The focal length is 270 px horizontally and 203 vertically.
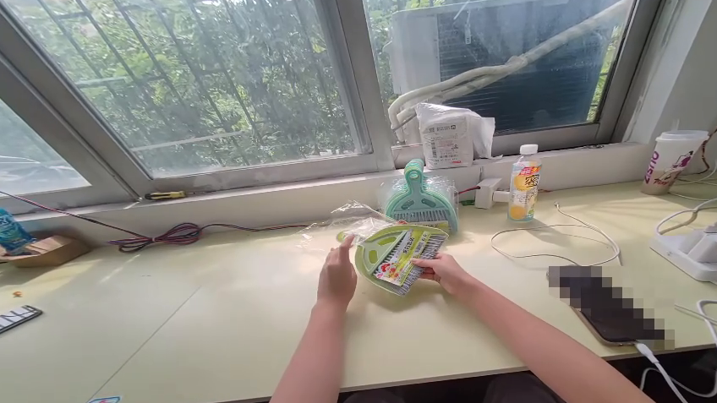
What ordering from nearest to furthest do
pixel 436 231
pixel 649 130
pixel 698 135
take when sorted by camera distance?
1. pixel 436 231
2. pixel 698 135
3. pixel 649 130

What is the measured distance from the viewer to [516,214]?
1.922 feet

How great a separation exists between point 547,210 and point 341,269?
565 mm

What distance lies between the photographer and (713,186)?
58.3 centimetres

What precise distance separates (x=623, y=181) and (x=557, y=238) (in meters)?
0.522

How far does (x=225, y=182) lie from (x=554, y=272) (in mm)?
898

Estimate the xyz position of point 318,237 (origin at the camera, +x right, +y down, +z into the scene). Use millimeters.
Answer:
(-77, 97, 549)

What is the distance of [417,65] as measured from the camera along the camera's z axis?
875mm

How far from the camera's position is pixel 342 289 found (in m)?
0.390

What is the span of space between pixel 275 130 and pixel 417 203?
112.0 centimetres

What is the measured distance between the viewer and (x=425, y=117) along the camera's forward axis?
27.37 inches

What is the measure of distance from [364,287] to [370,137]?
1.792ft

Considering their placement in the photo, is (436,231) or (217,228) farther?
(217,228)

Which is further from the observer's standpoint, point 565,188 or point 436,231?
point 565,188

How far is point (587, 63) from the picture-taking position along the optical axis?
0.715 metres

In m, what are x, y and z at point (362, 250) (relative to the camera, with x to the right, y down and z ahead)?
(0.008, 0.121, 0.489)

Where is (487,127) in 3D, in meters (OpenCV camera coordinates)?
(0.312, -0.233, 0.656)

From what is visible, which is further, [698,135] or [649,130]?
[649,130]

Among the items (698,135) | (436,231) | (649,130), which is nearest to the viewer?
(436,231)

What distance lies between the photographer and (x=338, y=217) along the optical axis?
1.879 ft

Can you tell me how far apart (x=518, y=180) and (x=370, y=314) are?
467 mm

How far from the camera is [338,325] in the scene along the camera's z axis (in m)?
0.351

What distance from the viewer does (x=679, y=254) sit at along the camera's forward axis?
35.1cm
